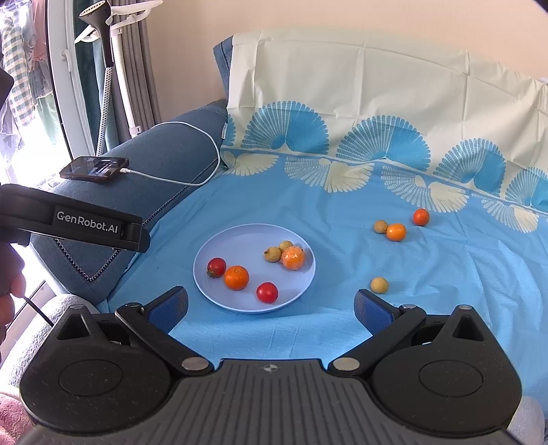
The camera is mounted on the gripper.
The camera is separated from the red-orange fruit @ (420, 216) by 46.8 cm.
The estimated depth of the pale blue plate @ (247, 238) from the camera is 46.2 cm.
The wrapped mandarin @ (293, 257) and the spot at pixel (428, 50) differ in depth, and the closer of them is the wrapped mandarin @ (293, 257).
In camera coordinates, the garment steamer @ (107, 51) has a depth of 55.4 cm.
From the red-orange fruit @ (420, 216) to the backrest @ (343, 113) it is 34.9 cm.
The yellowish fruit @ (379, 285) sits 35.8 cm from the camera.
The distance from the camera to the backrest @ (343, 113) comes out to 62.7 cm.
